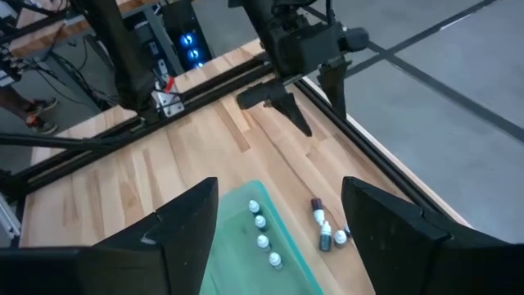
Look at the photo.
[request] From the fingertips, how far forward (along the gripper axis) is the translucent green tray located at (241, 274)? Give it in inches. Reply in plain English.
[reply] Depth-wise, along the approach, the translucent green tray located at (241, 274) lies in front of the fingers by 10 inches.
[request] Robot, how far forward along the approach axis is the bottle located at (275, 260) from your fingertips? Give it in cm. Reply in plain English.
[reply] The approach depth from the fingertips to the bottle located at (275, 260) is about 22 centimetres.
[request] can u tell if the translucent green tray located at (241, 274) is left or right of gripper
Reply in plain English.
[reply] Relative to my fingers, the translucent green tray located at (241, 274) is on my left.
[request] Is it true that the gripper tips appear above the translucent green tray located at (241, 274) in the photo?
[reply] Yes.
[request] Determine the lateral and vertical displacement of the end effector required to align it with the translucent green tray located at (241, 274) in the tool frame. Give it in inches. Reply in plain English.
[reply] The sideways and vertical offset from the gripper's axis to the translucent green tray located at (241, 274) is 2 inches left and 12 inches down.
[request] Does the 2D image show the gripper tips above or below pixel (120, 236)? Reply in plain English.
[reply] The gripper tips appear above pixel (120, 236) in the 2D image.
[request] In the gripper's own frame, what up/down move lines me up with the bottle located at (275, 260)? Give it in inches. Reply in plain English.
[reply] The up/down move of the end effector in its own frame that lines it up with the bottle located at (275, 260) is 10 inches down.
